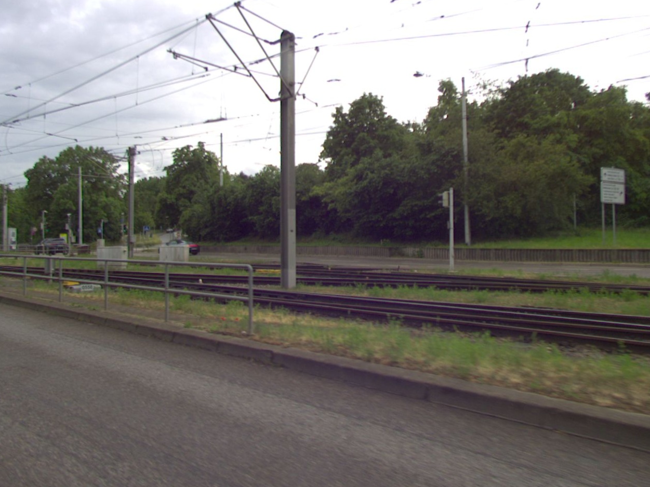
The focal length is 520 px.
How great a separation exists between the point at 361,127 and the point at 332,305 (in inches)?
1476

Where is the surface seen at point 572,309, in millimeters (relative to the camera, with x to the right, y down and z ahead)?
(5042, 1294, 10611)

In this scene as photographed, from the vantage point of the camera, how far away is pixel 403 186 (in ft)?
112

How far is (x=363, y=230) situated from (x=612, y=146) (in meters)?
23.0

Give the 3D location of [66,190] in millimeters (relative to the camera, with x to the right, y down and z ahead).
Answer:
(-37089, -7383, 74205)

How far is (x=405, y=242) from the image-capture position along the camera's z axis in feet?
118

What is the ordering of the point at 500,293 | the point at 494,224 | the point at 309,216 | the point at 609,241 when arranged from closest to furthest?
1. the point at 500,293
2. the point at 609,241
3. the point at 494,224
4. the point at 309,216

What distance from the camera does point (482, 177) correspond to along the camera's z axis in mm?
31522

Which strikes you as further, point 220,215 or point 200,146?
point 200,146

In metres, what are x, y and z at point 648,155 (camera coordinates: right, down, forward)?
(27.11, -7.20, 43.33)

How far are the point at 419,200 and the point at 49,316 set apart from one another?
26.8m

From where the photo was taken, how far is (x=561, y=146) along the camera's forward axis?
38.6 metres

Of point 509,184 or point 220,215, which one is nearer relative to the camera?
point 509,184

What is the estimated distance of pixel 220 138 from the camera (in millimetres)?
48273

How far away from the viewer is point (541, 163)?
29.3m

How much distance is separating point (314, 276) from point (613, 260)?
14748 millimetres

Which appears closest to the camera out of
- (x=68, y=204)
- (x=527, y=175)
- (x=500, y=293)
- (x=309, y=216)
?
(x=500, y=293)

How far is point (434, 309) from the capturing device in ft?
33.4

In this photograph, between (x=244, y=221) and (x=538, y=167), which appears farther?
(x=244, y=221)

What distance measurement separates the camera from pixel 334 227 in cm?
4075

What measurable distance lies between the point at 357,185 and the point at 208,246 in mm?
18010

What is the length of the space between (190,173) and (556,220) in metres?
41.9

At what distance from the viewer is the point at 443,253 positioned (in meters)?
30.8
